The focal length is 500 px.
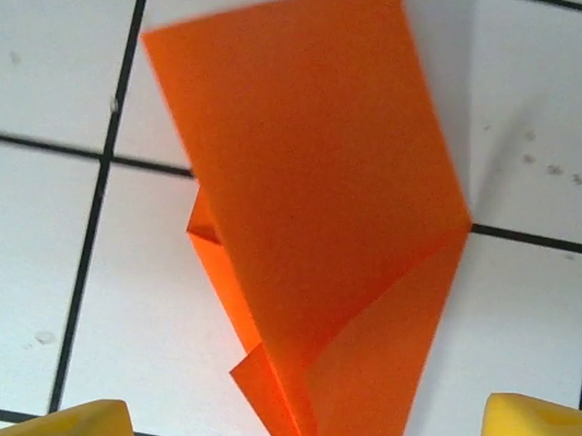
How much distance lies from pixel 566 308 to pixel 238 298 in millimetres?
129

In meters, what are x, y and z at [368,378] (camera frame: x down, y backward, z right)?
(0.056, -0.172, 0.027)

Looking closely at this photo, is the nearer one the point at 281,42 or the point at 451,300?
the point at 281,42

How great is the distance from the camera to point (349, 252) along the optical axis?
172mm

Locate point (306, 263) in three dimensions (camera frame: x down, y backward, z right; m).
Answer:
(0.015, -0.163, 0.005)

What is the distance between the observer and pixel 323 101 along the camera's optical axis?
0.167 meters

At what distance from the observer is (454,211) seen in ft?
0.638

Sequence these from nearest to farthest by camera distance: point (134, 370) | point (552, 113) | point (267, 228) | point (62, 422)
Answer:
point (62, 422) < point (267, 228) < point (134, 370) < point (552, 113)

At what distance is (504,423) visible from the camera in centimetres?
8.3

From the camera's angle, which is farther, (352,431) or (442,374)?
(442,374)

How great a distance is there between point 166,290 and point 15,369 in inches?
2.42

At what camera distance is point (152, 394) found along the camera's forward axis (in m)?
0.182

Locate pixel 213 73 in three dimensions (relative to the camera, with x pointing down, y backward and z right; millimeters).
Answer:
(-42, -149, -23)

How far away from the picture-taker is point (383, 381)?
0.578 feet

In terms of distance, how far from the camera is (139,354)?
18.3cm

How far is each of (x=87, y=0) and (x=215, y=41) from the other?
0.081 meters

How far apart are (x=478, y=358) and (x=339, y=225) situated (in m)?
0.079

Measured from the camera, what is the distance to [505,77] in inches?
8.03

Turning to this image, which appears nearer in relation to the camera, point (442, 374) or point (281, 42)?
point (281, 42)

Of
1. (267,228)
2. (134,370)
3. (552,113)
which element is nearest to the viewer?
(267,228)

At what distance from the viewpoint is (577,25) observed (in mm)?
209

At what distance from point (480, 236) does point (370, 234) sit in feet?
0.166

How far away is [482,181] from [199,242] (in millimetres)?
114
